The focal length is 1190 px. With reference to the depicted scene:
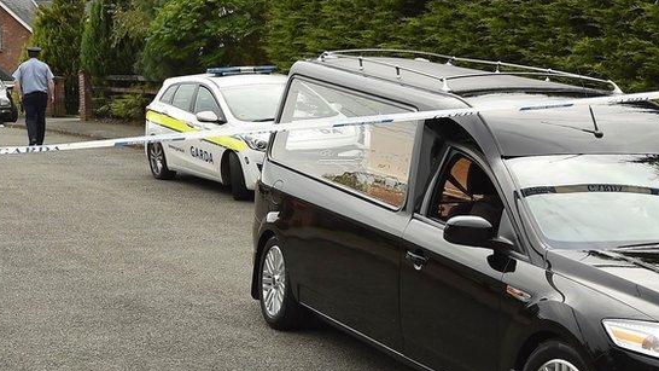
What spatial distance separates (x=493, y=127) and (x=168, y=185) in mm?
10951

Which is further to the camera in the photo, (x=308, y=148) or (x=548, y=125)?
(x=308, y=148)

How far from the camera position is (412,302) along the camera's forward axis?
20.9 feet

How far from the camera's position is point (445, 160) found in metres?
6.50

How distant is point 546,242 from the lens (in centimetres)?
562

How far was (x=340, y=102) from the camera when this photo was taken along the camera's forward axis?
25.7ft

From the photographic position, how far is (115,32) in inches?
1231

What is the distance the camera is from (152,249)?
11.6 meters

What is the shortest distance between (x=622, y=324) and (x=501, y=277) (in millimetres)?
872

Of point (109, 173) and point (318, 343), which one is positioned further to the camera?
point (109, 173)

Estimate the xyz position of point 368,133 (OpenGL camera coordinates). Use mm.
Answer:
(242, 319, -7326)

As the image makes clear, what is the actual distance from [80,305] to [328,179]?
2625 millimetres

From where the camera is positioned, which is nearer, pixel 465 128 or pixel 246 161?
pixel 465 128

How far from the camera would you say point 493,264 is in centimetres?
574

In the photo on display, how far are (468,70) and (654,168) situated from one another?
185cm

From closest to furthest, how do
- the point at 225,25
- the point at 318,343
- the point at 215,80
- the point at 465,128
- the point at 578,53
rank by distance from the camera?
1. the point at 465,128
2. the point at 318,343
3. the point at 578,53
4. the point at 215,80
5. the point at 225,25

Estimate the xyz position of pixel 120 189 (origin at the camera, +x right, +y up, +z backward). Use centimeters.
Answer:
(-283, -5, -1635)

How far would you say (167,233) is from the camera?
41.2ft

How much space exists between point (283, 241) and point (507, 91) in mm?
1930

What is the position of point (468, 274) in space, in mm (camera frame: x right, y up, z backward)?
(692, -443, -5877)

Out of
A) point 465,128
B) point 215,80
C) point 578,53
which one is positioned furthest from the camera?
point 215,80

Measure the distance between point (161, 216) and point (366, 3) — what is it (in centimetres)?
591

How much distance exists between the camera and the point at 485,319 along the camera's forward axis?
5712 mm
